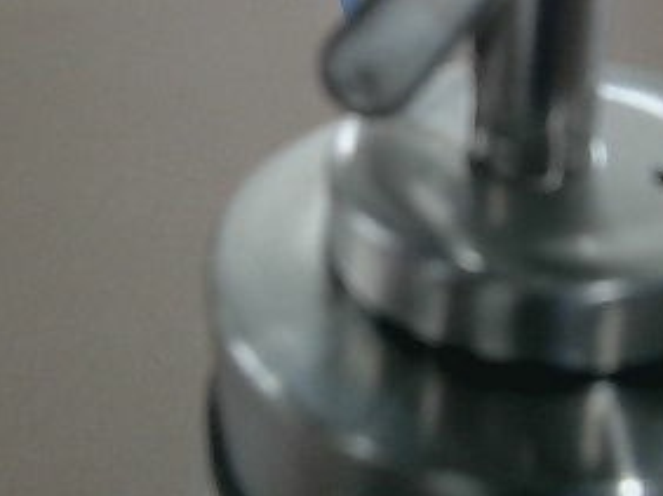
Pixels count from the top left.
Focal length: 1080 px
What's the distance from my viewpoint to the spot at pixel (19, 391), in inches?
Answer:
approx. 12.5 in
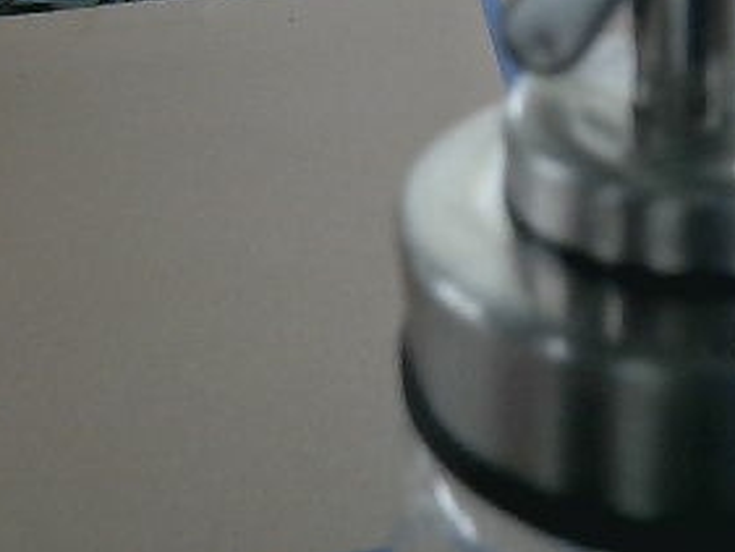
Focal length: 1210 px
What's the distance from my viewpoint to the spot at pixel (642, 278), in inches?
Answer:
approx. 5.6 in
